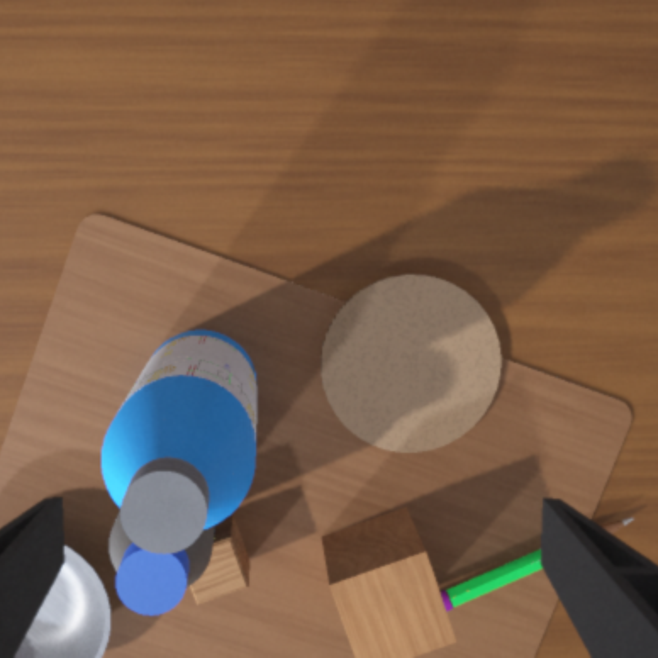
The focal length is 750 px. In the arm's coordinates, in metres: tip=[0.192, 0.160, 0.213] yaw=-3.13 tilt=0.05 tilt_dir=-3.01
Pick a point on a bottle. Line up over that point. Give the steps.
Bottle: pixel (184, 441)
Spot straight below the gripper: (275, 301)
Gap right in the image ≈ -0.037 m
Gap up in the image ≈ -0.031 m
Image right, in the arm's axes = (cos(yaw), sin(yaw)) = (cos(-3.13), sin(-3.13)) = (-1.000, -0.012)
Image up, in the arm's axes = (-sin(yaw), cos(yaw)) = (0.012, -1.000)
Move = gap right × image right + gap up × image up = -0.037 × (-1.000, -0.012) + (-0.031) × (0.012, -1.000) = (0.037, 0.031) m
Target = tip + move = (0.192, 0.160) + (0.037, 0.031) = (0.229, 0.191) m
Distance to move = √(0.037² + 0.031²) = 0.048 m
Lined up before moving (within 0.02 m)? 0.048 ≥ 0.02, so no
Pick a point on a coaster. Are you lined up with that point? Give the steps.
Coaster: pixel (411, 363)
Spot straight below the gripper: (275, 301)
Gap right in the image ≈ 0.076 m
Gap up in the image ≈ -0.036 m
Image right, in the arm's axes = (cos(yaw), sin(yaw)) = (cos(-3.13), sin(-3.13)) = (-1.000, -0.012)
Image up, in the arm's axes = (-sin(yaw), cos(yaw)) = (0.012, -1.000)
Move = gap right × image right + gap up × image up = 0.076 × (-1.000, -0.012) + (-0.036) × (0.012, -1.000) = (-0.076, 0.035) m
Target = tip + move = (0.192, 0.160) + (-0.076, 0.035) = (0.116, 0.195) m
Distance to move = √((-0.076)² + 0.035²) = 0.084 m
Lined up (within 0.02 m)? 0.084 ≥ 0.02, so no
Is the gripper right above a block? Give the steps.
Block: pixel (385, 589)
Spot straight below the gripper: (275, 301)
Gap right in the image ≈ 0.053 m
Gap up in the image ≈ -0.140 m
Image right, in the arm's axes = (cos(yaw), sin(yaw)) = (cos(-3.13), sin(-3.13)) = (-1.000, -0.012)
Image up, in the arm's axes = (-sin(yaw), cos(yaw)) = (0.012, -1.000)
Move = gap right × image right + gap up × image up = 0.053 × (-1.000, -0.012) + (-0.140) × (0.012, -1.000) = (-0.055, 0.139) m
Target = tip + move = (0.192, 0.160) + (-0.055, 0.139) = (0.137, 0.299) m
Distance to move = √((-0.055)² + 0.139²) = 0.149 m
Lined up (within 0.02 m)? 0.149 ≥ 0.02, so no
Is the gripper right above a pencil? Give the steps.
Pencil: pixel (502, 575)
Spot straight below the gripper: (275, 301)
Gap right in the image ≈ 0.127 m
Gap up in the image ≈ -0.158 m
Image right, in the arm's axes = (cos(yaw), sin(yaw)) = (cos(-3.13), sin(-3.13)) = (-1.000, -0.012)
Image up, in the arm's axes = (-sin(yaw), cos(yaw)) = (0.012, -1.000)
Move = gap right × image right + gap up × image up = 0.127 × (-1.000, -0.012) + (-0.158) × (0.012, -1.000) = (-0.129, 0.156) m
Target = tip + move = (0.192, 0.160) + (-0.129, 0.156) = (0.063, 0.316) m
Distance to move = √((-0.129)² + 0.156²) = 0.202 m
Lined up (within 0.02 m)? 0.202 ≥ 0.02, so no
